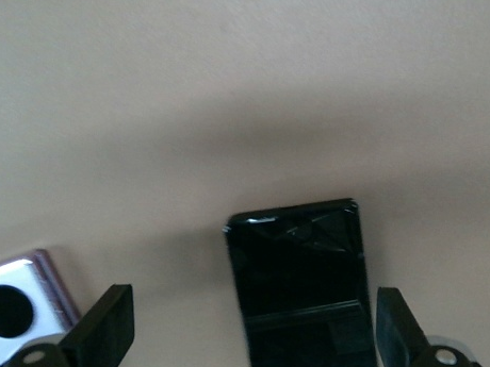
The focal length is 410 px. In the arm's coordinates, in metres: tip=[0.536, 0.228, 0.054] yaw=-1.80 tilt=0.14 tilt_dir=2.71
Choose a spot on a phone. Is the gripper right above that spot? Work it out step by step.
Phone: at (296, 256)
Spot straight below the gripper: (265, 237)
Gap right in the picture ≈ 0.016 m
Gap up in the picture ≈ -0.012 m
Picture right, in the arm's axes = (cos(yaw), sin(yaw)) = (cos(-1.80), sin(-1.80)) = (-0.227, -0.974)
Picture up, in the arm's axes = (-sin(yaw), cos(yaw)) = (0.974, -0.227)
Move = gap right × picture right + gap up × picture up = 0.016 × (-0.227, -0.974) + (-0.012) × (0.974, -0.227) = (-0.015, -0.013) m
New position = tip + move = (0.536, 0.228) + (-0.015, -0.013) = (0.521, 0.215) m
Distance to move = √((-0.015)² + (-0.013)²) = 0.01985 m
Lined up (within 0.02 m)? 0.01985 < 0.02, so yes
